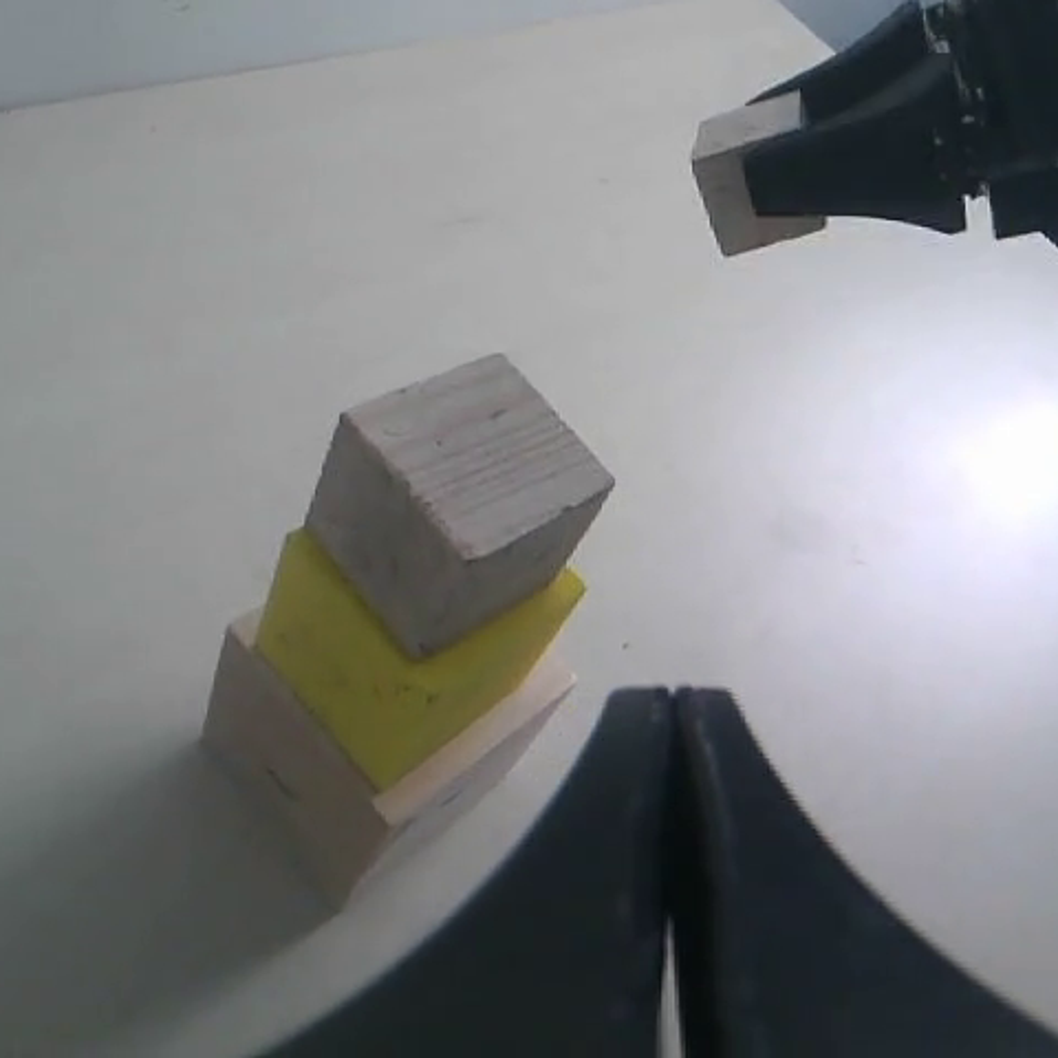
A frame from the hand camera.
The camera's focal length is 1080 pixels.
(1) Going from the bottom of the image toward the top, which do you get to later: the yellow cube at (389, 706) or the top cube at (461, 494)?
Solution: The top cube
(2) Zoomed in at the bottom of this image and scrolling up, which of the top cube at (461, 494) or the yellow cube at (389, 706) comes into view first?
Solution: The yellow cube
